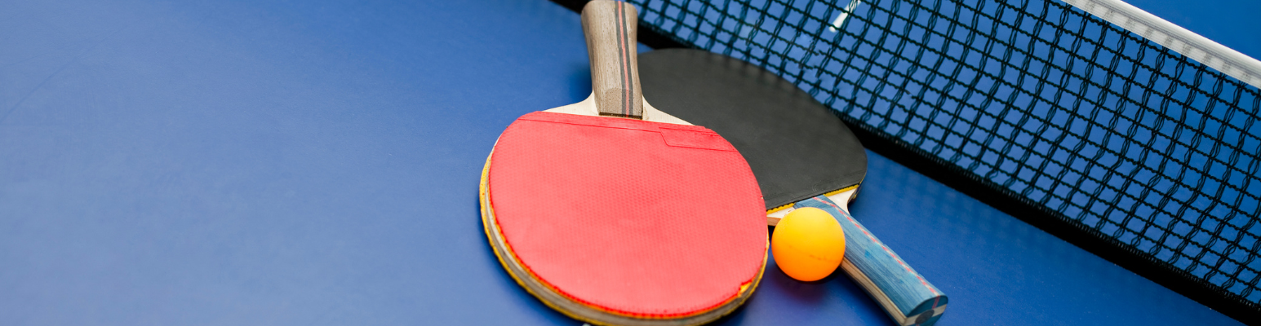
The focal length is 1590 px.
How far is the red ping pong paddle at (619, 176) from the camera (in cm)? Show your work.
Edges: (623, 2), (623, 325)
Actual size ≈ 16.7 cm
Apparent size = 325 − 2 = 323 px
Distance from the camera = focal length × actual size / apparent size = 1590 × 16.7 / 323 = 82.2 cm
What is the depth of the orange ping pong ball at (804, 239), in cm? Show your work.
Edges: (808, 206), (808, 281)
Actual size ≈ 3.9 cm
Apparent size = 281 − 206 = 75 px
Distance from the camera = focal length × actual size / apparent size = 1590 × 3.9 / 75 = 82.7 cm
